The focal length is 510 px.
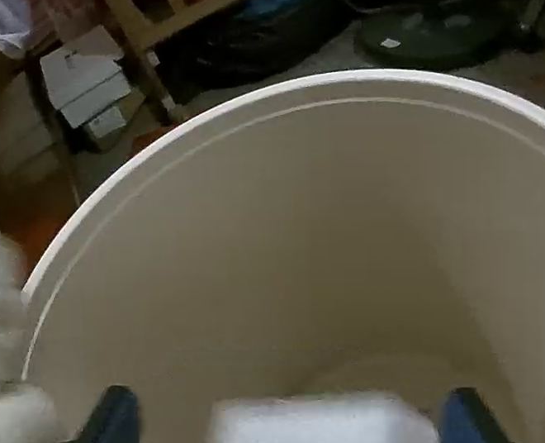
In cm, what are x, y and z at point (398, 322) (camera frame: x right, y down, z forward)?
(8.9, 7.1, 34.8)

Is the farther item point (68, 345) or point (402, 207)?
point (402, 207)

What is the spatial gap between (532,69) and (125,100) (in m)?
0.875

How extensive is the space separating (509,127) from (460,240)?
0.089 meters

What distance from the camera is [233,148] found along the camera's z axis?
256mm

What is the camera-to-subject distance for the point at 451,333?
336mm

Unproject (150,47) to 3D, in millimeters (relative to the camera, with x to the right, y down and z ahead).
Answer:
(-259, -373, 1025)

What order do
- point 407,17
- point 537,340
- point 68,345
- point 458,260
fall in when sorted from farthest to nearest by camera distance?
point 407,17, point 458,260, point 537,340, point 68,345

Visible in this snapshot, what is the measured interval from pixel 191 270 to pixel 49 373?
97 millimetres

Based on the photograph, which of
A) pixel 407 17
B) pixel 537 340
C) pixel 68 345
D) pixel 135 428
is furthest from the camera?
pixel 407 17

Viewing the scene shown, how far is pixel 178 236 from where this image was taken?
0.866ft

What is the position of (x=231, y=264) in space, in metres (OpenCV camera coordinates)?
(-0.023, 0.024, 0.286)

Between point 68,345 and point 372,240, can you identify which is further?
point 372,240

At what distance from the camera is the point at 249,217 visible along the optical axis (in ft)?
0.910

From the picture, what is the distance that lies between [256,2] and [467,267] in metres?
0.930

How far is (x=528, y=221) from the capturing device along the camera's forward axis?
20.6 cm

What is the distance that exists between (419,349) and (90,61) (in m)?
1.041

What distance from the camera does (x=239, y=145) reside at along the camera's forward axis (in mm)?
256

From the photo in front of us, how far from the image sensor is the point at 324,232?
11.56 inches

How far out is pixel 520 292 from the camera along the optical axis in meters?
0.245

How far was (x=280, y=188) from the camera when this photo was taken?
272mm
